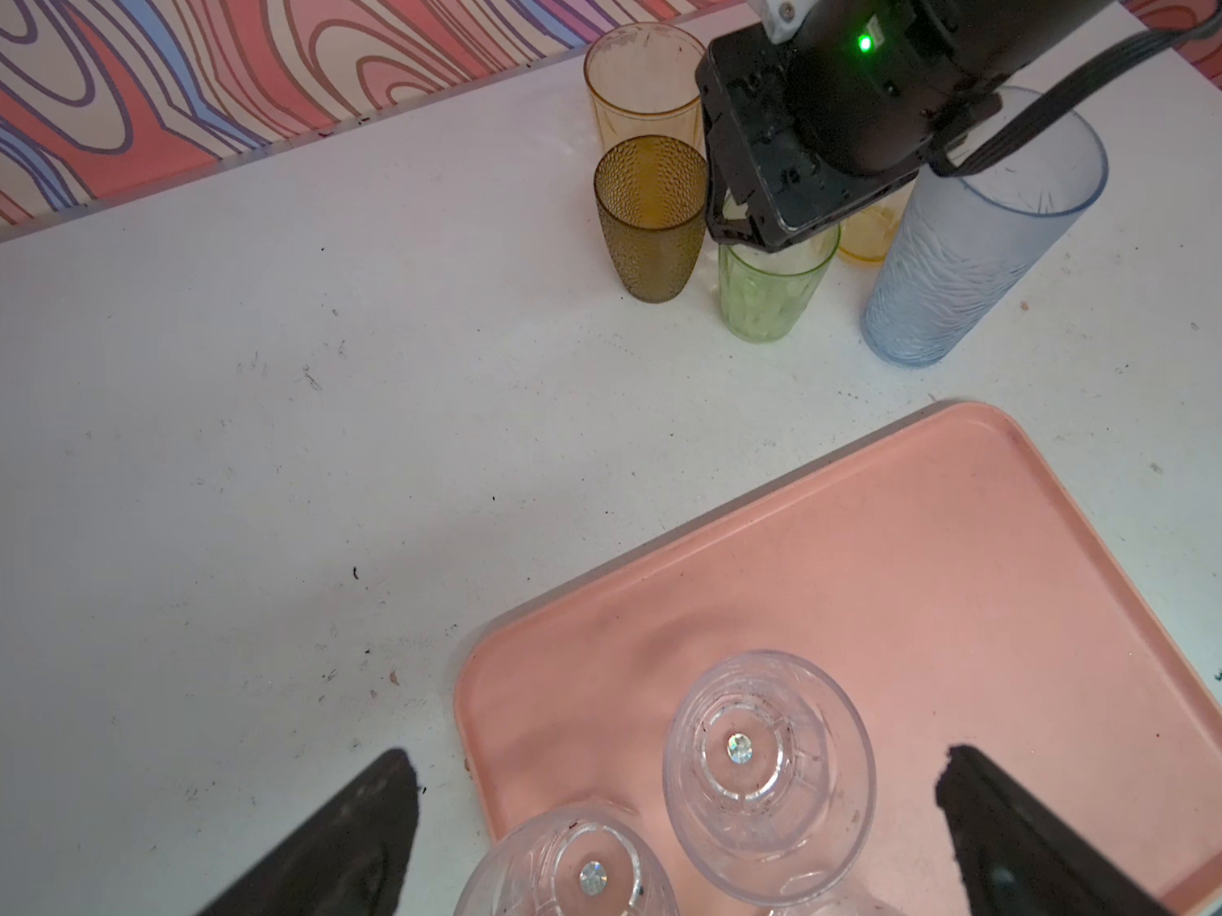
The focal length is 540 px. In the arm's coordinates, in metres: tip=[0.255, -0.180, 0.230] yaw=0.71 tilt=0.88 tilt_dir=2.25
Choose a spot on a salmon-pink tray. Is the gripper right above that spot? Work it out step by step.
Salmon-pink tray: pixel (924, 566)
Going straight down, the gripper lands at: (659, 751)
Offset right in the picture ≈ 0.162 m
Offset up in the picture ≈ 0.094 m
Picture right, in the arm's axes = (cos(yaw), sin(yaw)) = (cos(0.71), sin(0.71)) = (0.758, 0.652)
Picture up, in the arm's axes = (-sin(yaw), cos(yaw)) = (-0.652, 0.758)
Move = offset right × picture right + offset up × picture up = 0.162 × (0.758, 0.652) + 0.094 × (-0.652, 0.758) = (0.062, 0.177) m
Target = tip + move = (0.255, -0.180) + (0.062, 0.177) = (0.317, -0.003) m
Distance to move = √(0.062² + 0.177²) = 0.188 m
Lined up (within 0.02 m)? 0.188 ≥ 0.02, so no
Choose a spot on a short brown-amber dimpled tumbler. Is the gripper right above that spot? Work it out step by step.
Short brown-amber dimpled tumbler: pixel (650, 176)
Going straight down, the gripper lands at: (659, 751)
Offset right in the picture ≈ -0.009 m
Offset up in the picture ≈ 0.328 m
Picture right, in the arm's axes = (cos(yaw), sin(yaw)) = (cos(0.71), sin(0.71)) = (0.758, 0.652)
Picture up, in the arm's axes = (-sin(yaw), cos(yaw)) = (-0.652, 0.758)
Move = offset right × picture right + offset up × picture up = -0.009 × (0.758, 0.652) + 0.328 × (-0.652, 0.758) = (-0.221, 0.243) m
Target = tip + move = (0.255, -0.180) + (-0.221, 0.243) = (0.034, 0.063) m
Distance to move = √((-0.221)² + 0.243²) = 0.328 m
Lined up (within 0.02 m)? 0.328 ≥ 0.02, so no
